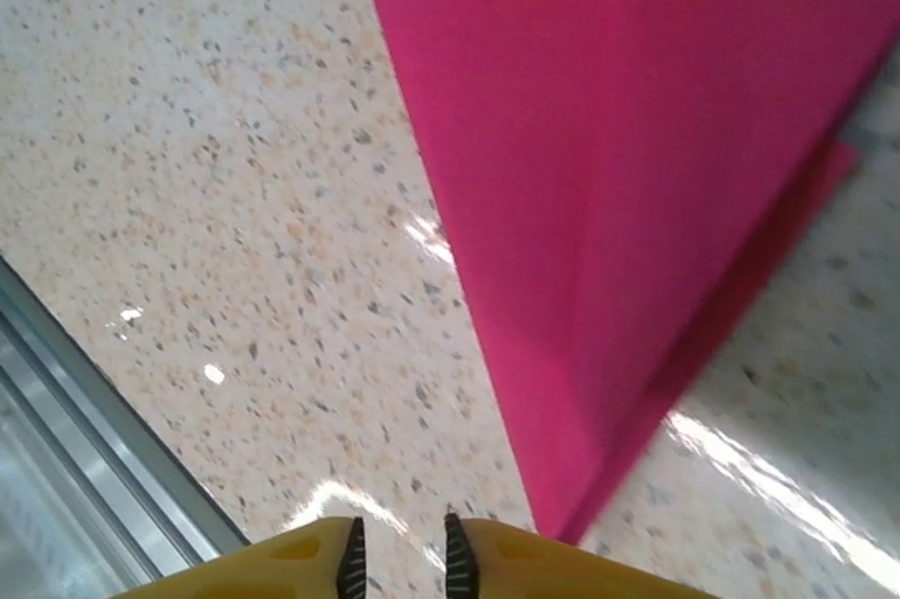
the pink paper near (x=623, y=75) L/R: right
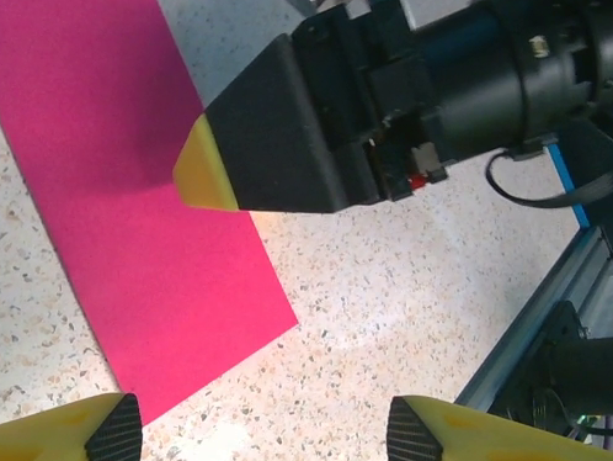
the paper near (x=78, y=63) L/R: left
